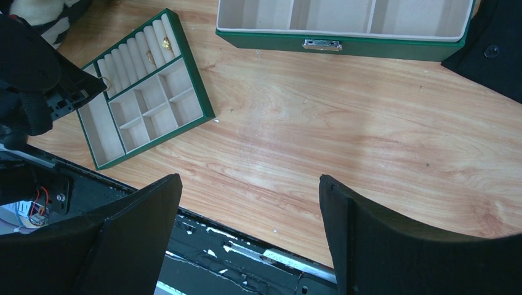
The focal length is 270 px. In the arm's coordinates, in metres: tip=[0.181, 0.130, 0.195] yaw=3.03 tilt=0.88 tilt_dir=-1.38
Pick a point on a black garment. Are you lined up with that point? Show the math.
Black garment: pixel (486, 61)
Where the gripper would land if lowered vertically: (304, 156)
Error right in the picture ≈ 0.174 m
Error up in the picture ≈ 0.095 m
Picture right, in the arm's axes = (cos(yaw), sin(yaw)) = (cos(3.03), sin(3.03)) = (-0.994, 0.111)
Picture up, in the arm's axes = (-sin(yaw), cos(yaw)) = (-0.111, -0.994)
Move = error right · picture right + error up · picture up = 0.174 · (-0.994, 0.111) + 0.095 · (-0.111, -0.994) = (-0.184, -0.075) m
Goal = tip + move = (0.181, 0.130) + (-0.184, -0.075) = (-0.003, 0.055) m
Distance to move = √((-0.184)² + (-0.075)²) = 0.199 m
Lined up (within 0.02 m)? 0.199 ≥ 0.02, so no
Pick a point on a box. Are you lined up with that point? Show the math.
Box: pixel (152, 104)
Where the gripper would land if lowered vertically: (304, 156)
Error right in the picture ≈ -0.222 m
Error up in the picture ≈ 0.070 m
Picture right, in the arm's axes = (cos(yaw), sin(yaw)) = (cos(3.03), sin(3.03)) = (-0.994, 0.111)
Picture up, in the arm's axes = (-sin(yaw), cos(yaw)) = (-0.111, -0.994)
Move = error right · picture right + error up · picture up = -0.222 · (-0.994, 0.111) + 0.070 · (-0.111, -0.994) = (0.213, -0.094) m
Goal = tip + move = (0.181, 0.130) + (0.213, -0.094) = (0.394, 0.036) m
Distance to move = √(0.213² + (-0.094)²) = 0.233 m
Lined up (within 0.02 m)? 0.233 ≥ 0.02, so no
